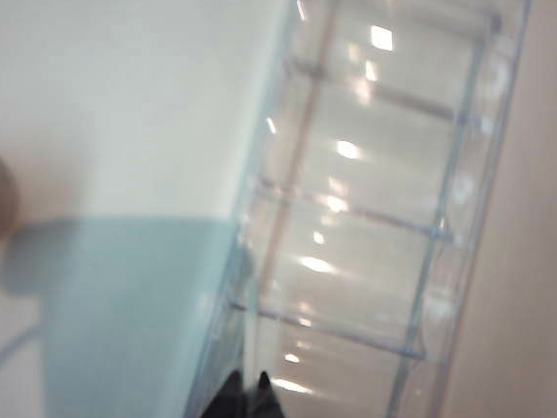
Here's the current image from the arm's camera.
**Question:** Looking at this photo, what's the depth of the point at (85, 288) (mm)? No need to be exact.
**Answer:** About 157 mm

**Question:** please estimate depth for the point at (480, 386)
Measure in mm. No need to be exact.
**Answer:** About 162 mm

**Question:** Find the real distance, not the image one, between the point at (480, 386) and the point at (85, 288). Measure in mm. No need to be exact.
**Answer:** About 148 mm

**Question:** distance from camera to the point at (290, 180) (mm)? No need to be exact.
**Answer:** About 163 mm

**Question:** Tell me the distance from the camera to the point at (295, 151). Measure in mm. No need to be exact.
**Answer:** About 163 mm

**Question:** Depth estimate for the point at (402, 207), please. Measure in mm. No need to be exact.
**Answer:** About 165 mm

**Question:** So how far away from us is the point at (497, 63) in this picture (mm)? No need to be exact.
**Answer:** About 170 mm

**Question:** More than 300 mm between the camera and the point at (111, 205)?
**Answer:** No

